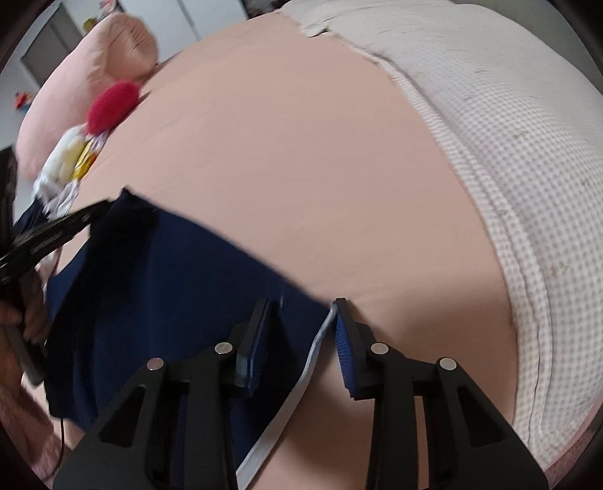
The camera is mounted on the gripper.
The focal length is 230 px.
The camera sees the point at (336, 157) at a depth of 17 cm.
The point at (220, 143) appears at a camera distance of 21 cm.
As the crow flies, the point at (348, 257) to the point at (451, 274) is 7 cm.
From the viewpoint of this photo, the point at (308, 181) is 17 cm away.
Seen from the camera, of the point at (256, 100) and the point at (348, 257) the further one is the point at (256, 100).
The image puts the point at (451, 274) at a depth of 12 cm.
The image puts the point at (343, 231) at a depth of 14 cm.
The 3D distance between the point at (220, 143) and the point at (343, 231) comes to 16 cm.
